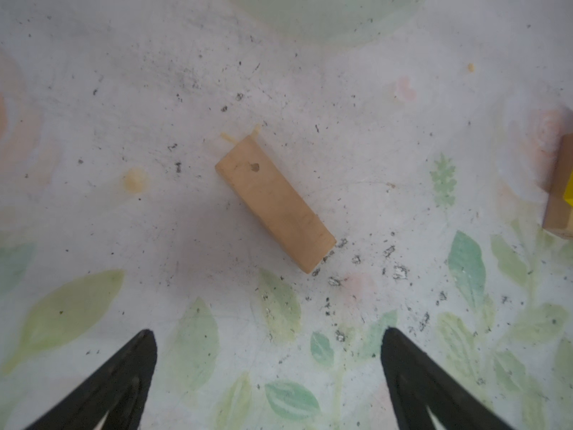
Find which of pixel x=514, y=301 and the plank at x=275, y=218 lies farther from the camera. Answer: Pixel x=514, y=301.
